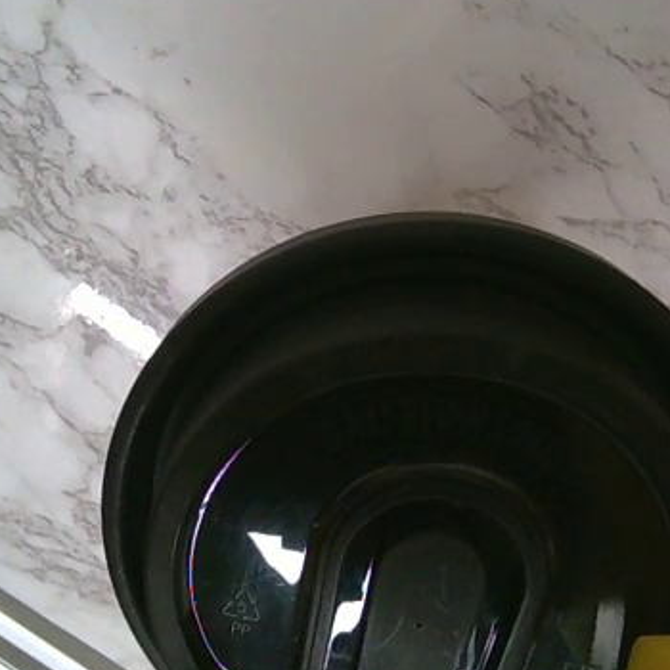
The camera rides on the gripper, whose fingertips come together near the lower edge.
If the gripper were to line up with the black lid at (431, 525), would it shift left or right?
=> Right
At what distance from the camera does the black lid at (431, 525) appear?
=> 9 cm
In the tool frame, what's the up-or-down component of the offset to the black lid at (431, 525) from the tool axis?
=> 2 cm up
